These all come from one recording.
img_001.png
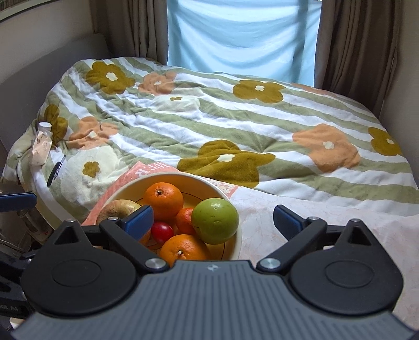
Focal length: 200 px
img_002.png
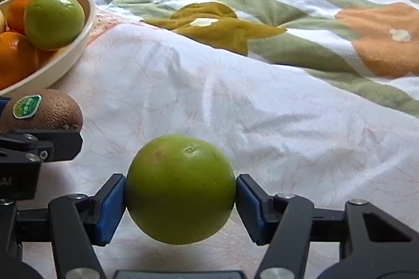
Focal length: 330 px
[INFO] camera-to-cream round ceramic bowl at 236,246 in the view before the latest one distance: 210 millimetres.
